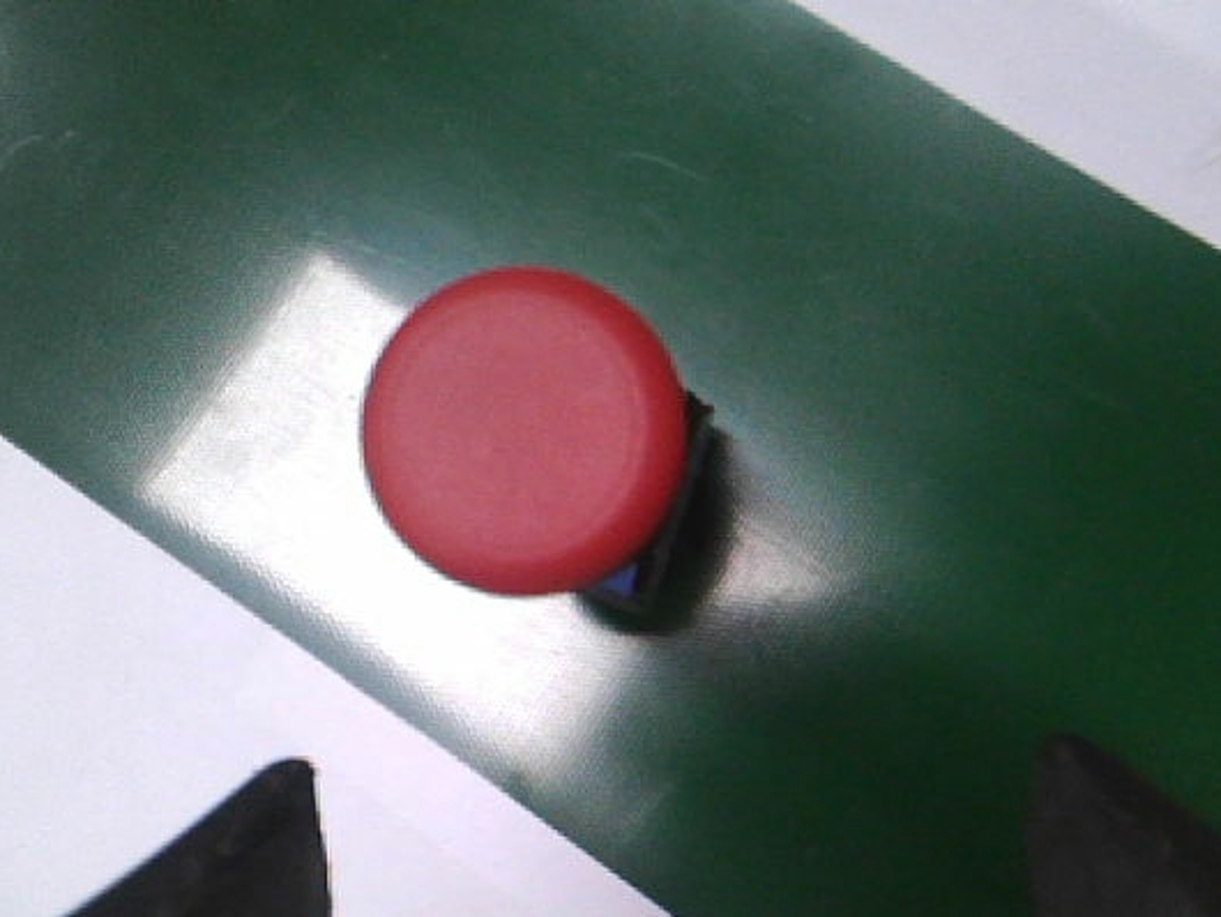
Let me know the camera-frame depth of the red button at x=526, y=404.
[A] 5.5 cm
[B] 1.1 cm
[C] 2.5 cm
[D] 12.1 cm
D
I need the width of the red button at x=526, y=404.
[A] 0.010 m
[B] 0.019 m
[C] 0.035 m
C
